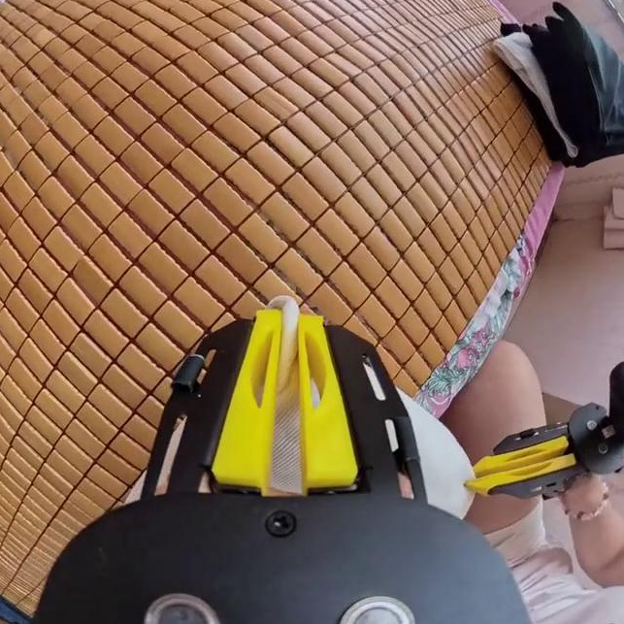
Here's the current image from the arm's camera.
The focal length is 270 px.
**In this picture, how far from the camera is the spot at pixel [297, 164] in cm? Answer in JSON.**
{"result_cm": 19.9}

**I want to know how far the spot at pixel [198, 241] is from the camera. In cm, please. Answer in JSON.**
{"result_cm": 18.3}

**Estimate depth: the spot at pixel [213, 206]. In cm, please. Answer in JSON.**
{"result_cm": 18.3}

